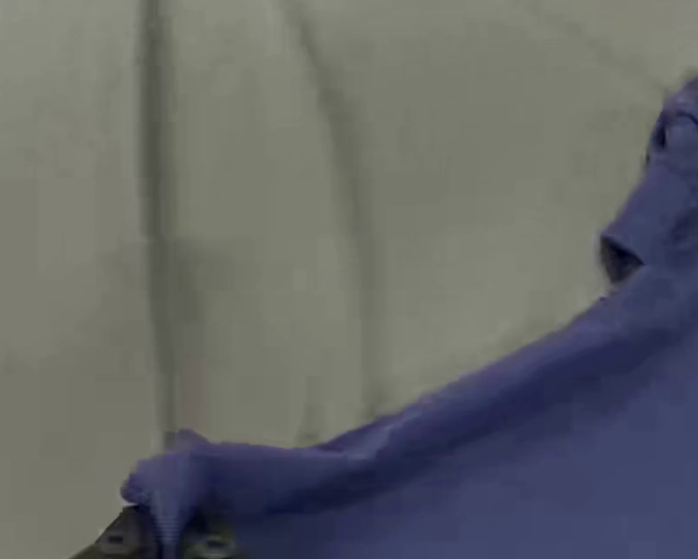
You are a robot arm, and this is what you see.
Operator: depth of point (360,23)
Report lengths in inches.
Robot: 11.0 in
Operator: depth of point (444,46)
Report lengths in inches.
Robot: 10.8 in
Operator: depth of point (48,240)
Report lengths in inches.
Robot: 6.1 in
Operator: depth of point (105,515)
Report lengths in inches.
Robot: 4.3 in
